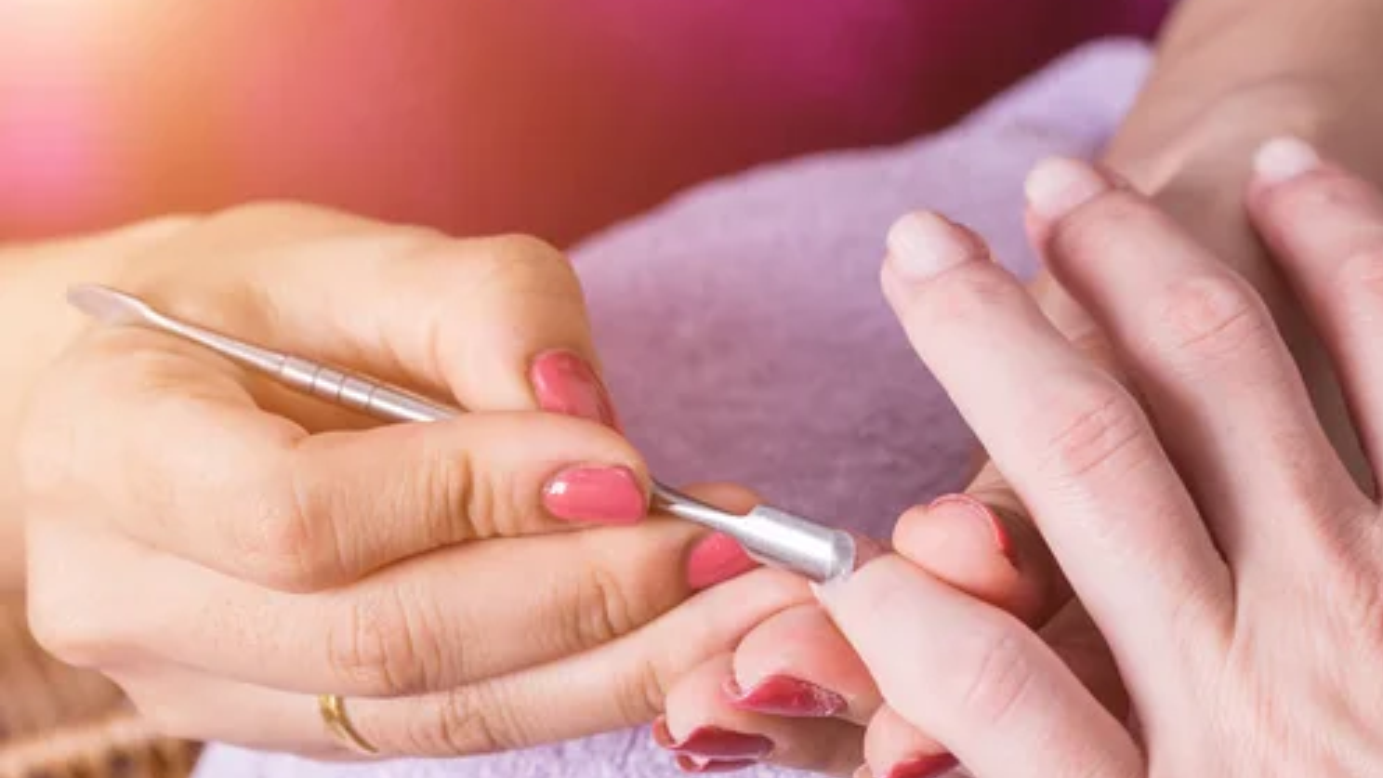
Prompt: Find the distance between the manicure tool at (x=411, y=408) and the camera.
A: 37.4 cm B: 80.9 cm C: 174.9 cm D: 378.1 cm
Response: A

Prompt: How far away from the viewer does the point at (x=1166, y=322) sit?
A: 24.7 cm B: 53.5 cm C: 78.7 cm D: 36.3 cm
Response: D

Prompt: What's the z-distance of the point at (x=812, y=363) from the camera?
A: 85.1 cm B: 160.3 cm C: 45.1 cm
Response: C

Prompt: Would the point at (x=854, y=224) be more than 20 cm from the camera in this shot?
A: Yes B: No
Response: A

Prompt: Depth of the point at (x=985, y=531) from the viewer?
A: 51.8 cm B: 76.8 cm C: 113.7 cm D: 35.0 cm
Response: D

